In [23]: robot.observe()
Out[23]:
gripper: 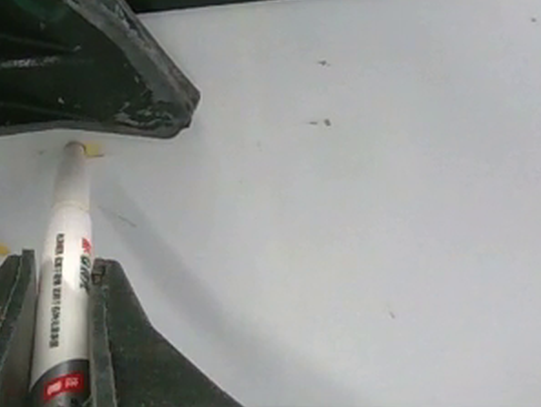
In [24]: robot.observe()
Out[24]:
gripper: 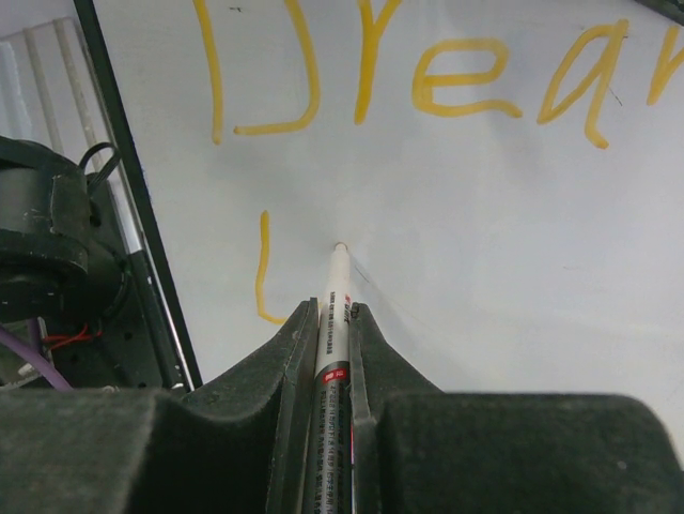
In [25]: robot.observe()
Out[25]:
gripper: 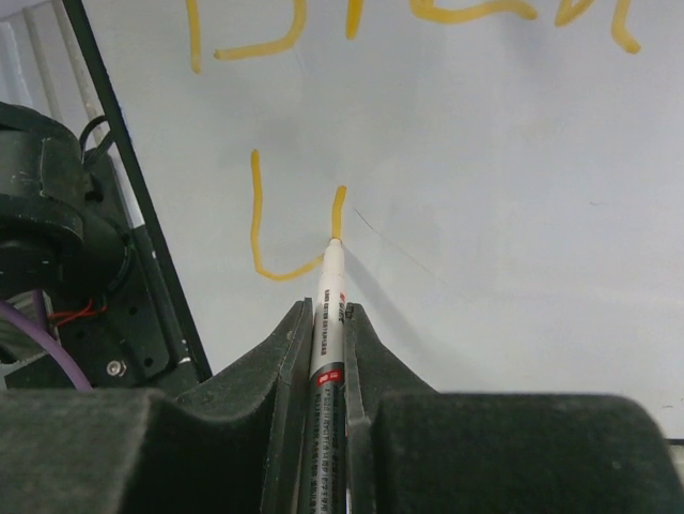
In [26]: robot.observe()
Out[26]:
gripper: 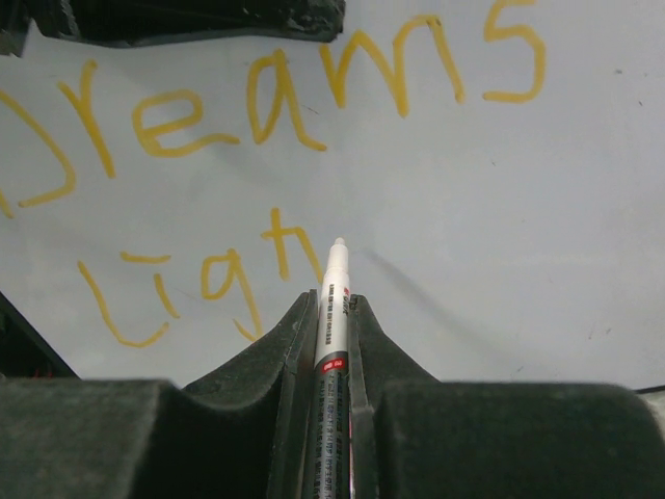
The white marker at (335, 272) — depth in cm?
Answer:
about 16.7 cm
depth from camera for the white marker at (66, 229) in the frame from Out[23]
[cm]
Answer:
about 14.4 cm
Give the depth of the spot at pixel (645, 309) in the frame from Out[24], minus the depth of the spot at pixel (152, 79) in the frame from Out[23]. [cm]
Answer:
4.2 cm
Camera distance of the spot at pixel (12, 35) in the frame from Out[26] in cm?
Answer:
about 11.7 cm
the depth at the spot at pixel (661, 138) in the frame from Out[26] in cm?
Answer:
about 18.5 cm
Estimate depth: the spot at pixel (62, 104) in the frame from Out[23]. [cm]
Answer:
about 16.4 cm
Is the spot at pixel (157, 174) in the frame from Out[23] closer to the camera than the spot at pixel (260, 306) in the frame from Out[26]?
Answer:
yep
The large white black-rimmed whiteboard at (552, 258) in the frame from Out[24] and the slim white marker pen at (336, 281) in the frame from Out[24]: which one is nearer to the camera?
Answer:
the slim white marker pen
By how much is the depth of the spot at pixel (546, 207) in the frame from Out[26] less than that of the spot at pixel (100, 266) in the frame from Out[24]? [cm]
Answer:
11.6 cm
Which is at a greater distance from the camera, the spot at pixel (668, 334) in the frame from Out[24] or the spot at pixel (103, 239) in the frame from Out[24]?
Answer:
the spot at pixel (103, 239) in the frame from Out[24]
